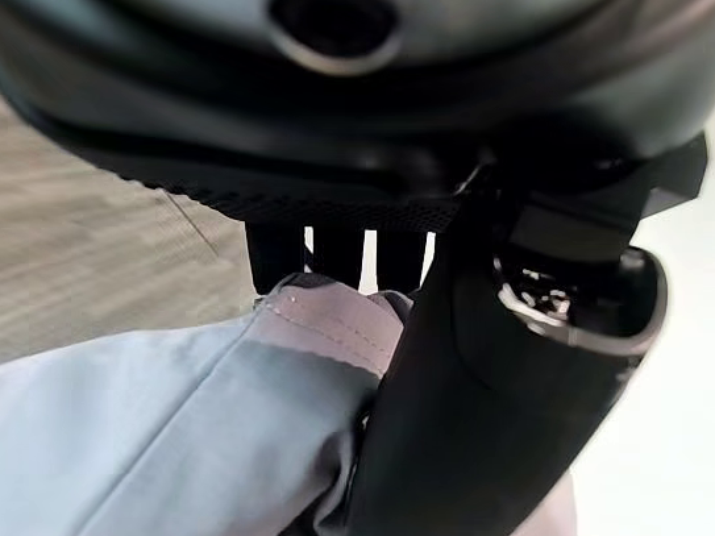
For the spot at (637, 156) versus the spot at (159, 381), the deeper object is the spot at (159, 381).
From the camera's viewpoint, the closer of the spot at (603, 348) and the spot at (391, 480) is the spot at (603, 348).
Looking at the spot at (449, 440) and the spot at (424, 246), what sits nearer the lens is the spot at (449, 440).
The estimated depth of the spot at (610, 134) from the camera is 6.1 cm.
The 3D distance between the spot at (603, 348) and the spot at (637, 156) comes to 3.3 cm.
